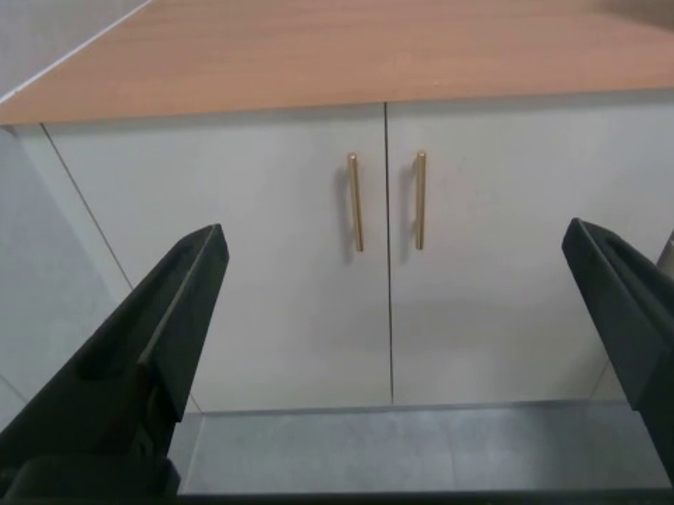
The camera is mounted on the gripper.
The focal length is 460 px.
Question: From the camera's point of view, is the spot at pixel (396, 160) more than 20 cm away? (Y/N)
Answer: Y

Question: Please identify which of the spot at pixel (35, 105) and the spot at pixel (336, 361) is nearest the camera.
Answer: The spot at pixel (35, 105) is nearer the lens.

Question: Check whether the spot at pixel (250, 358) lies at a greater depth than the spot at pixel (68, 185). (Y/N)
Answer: Y

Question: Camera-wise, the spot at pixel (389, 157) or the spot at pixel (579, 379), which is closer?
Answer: That would be the spot at pixel (389, 157).

